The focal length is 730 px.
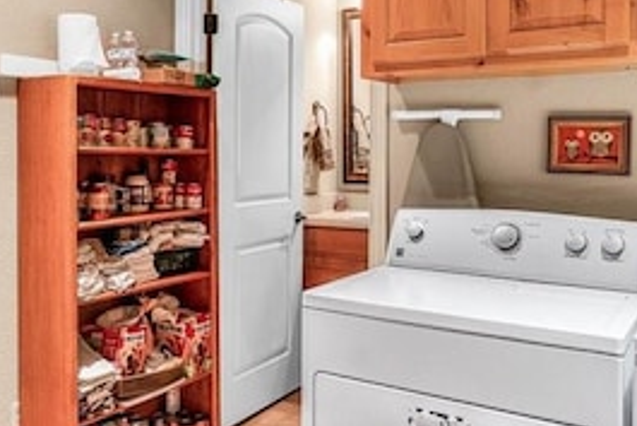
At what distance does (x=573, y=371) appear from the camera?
1.57 metres

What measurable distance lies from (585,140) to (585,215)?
216 millimetres

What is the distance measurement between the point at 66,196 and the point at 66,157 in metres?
0.12

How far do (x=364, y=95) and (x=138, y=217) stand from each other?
2.10m

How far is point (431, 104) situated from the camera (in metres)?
2.47

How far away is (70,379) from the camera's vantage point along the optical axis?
7.38ft

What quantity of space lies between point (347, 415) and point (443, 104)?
3.64 feet

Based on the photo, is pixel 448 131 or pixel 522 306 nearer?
pixel 522 306

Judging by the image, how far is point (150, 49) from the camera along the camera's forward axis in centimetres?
292

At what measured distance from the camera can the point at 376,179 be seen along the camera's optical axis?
8.56ft

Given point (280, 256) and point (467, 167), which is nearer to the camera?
point (467, 167)

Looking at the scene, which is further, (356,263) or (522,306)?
(356,263)

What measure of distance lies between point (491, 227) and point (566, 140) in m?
0.38

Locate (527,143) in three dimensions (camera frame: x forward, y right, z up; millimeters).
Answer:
(2331, 627, 221)

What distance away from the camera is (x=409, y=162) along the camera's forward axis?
2.53 m

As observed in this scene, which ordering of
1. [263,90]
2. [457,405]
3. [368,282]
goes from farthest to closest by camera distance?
[263,90], [368,282], [457,405]

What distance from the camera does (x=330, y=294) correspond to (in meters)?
1.85

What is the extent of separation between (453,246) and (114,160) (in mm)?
1259

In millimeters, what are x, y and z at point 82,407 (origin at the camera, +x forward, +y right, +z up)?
(2331, -766, -626)

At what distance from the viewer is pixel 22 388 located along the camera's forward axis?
2355 millimetres

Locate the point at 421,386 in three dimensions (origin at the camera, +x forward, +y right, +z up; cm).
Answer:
(172, 22, -38)

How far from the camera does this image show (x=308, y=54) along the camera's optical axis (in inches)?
161

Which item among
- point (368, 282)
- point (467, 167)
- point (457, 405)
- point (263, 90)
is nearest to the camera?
point (457, 405)
